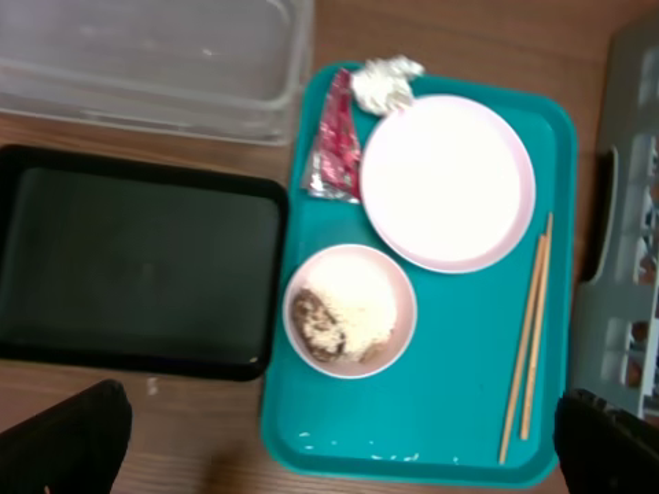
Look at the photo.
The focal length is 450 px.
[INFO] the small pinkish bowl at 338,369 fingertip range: 13 in
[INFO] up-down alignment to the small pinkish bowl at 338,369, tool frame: down 8 in
